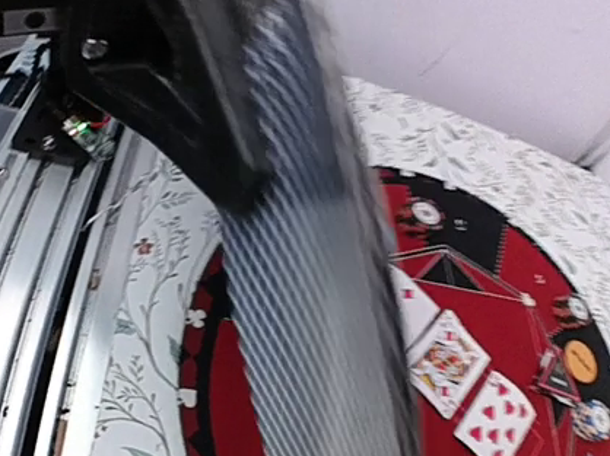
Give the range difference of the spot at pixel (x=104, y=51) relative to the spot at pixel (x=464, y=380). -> about -11.4 inches
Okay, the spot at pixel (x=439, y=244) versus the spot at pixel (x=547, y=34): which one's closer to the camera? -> the spot at pixel (x=439, y=244)
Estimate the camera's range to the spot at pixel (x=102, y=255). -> about 13.8 inches
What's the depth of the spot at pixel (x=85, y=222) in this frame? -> about 14.3 inches
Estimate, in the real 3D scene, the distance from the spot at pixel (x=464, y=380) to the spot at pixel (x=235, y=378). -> about 7.9 inches
